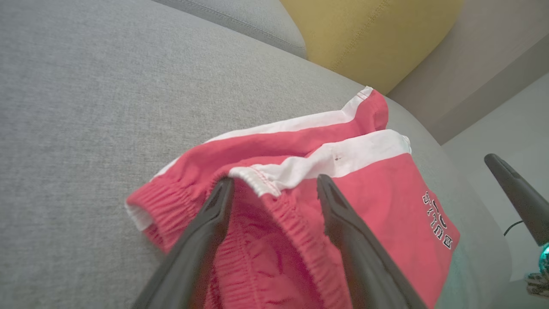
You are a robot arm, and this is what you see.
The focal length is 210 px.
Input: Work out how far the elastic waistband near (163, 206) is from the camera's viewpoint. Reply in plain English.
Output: The elastic waistband near (163, 206) has a depth from the camera of 0.098 m.
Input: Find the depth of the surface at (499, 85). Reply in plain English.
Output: The surface at (499, 85) appears at a camera distance of 0.567 m.
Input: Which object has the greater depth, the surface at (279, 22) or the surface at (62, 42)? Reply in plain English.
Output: Comparing the surface at (279, 22) with the surface at (62, 42), the object at greater depth is the surface at (279, 22).
